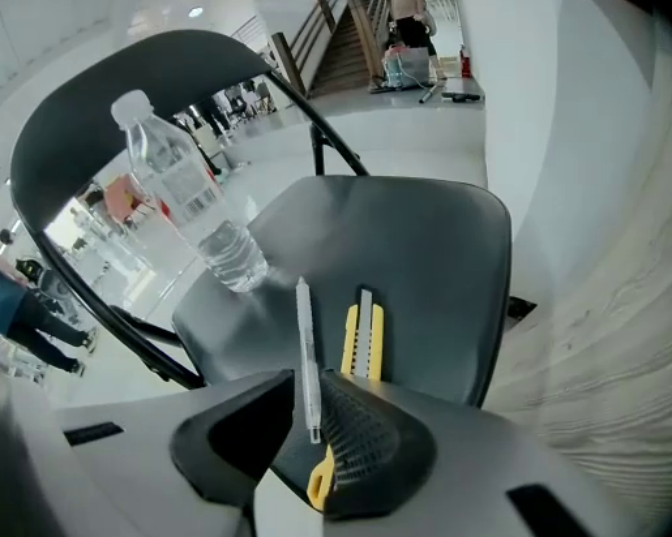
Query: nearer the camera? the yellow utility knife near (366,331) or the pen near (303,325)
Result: yellow utility knife
